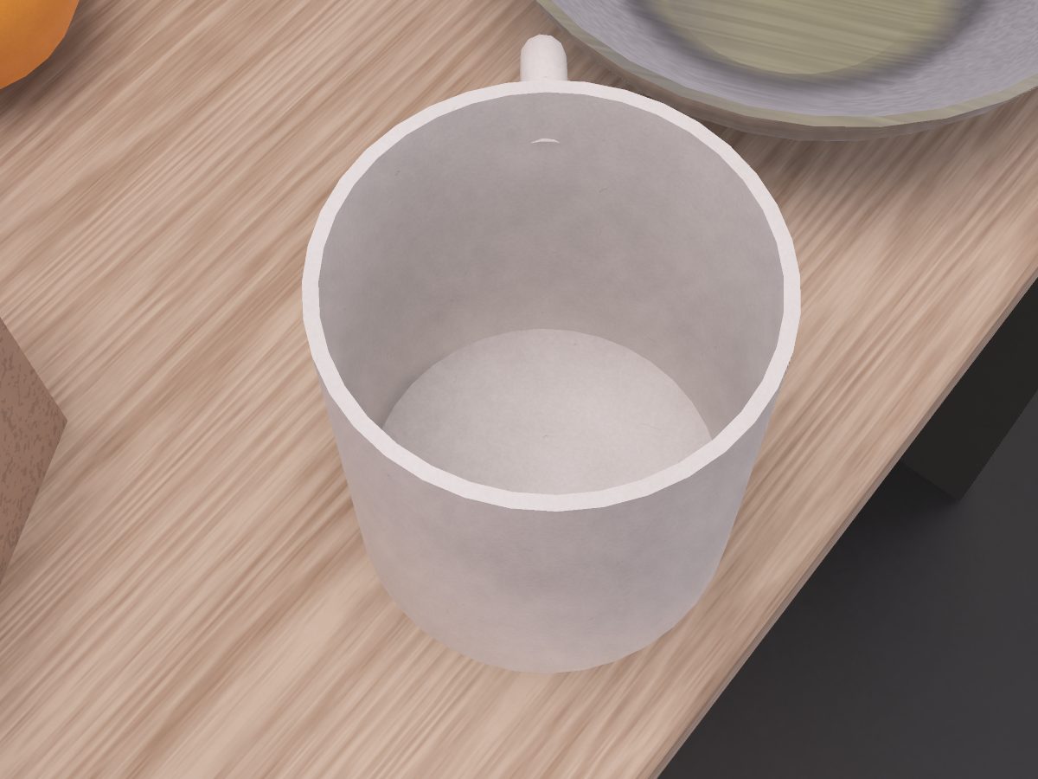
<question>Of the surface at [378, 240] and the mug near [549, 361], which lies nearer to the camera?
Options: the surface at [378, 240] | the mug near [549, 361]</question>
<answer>the surface at [378, 240]</answer>
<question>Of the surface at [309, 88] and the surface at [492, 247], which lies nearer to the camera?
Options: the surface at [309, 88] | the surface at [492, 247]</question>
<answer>the surface at [492, 247]</answer>
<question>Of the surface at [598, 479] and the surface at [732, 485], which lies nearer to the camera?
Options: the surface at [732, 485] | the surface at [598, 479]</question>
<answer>the surface at [732, 485]</answer>
